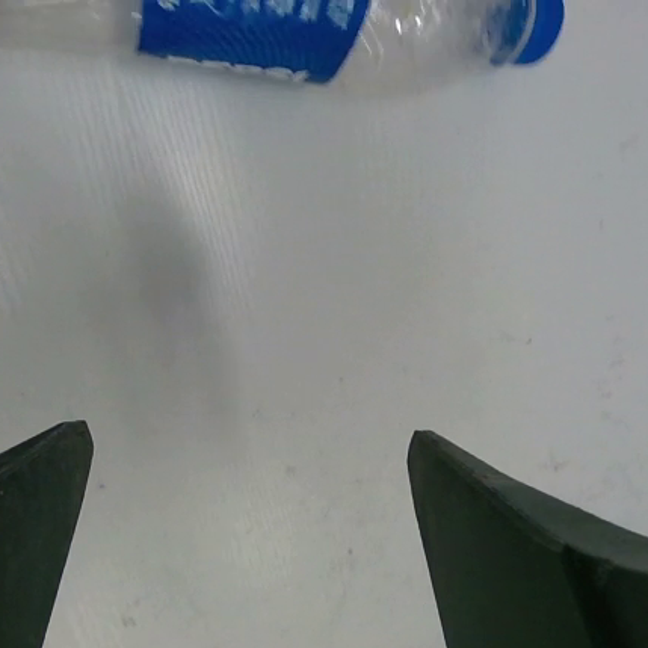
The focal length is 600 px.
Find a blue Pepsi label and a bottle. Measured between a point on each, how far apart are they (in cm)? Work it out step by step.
Blue Pepsi label: pixel (284, 38), depth ≈ 19.9 cm
Bottle: pixel (351, 44), depth ≈ 20.6 cm
Offset across the image ≈ 2.4 cm
Depth offset = 20.6 - 19.9 = 0.7 cm
Distance = √(offset across the image² + depth offset²) = √(2.4² + 0.7²) = 2.5 cm
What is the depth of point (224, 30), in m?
0.191
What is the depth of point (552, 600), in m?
0.073
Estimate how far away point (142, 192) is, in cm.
24.6
